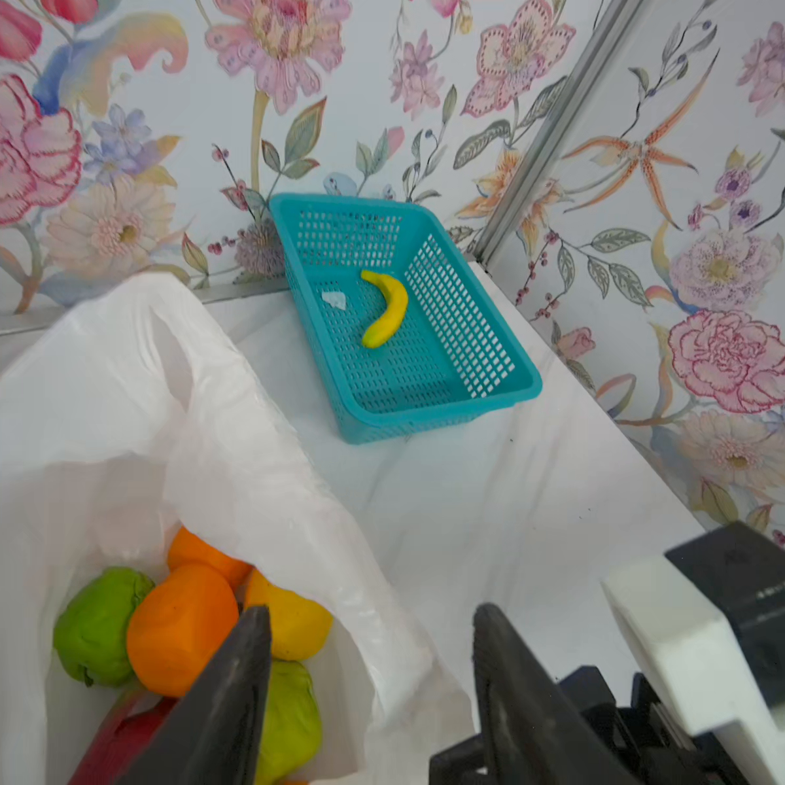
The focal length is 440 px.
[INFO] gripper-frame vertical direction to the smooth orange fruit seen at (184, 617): down
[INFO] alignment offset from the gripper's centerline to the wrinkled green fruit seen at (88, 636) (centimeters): left 19.0, then down 19.1
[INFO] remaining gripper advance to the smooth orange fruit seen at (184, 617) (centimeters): 13.9
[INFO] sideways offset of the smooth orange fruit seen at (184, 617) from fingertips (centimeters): left 12.4
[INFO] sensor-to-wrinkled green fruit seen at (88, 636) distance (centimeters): 29.8
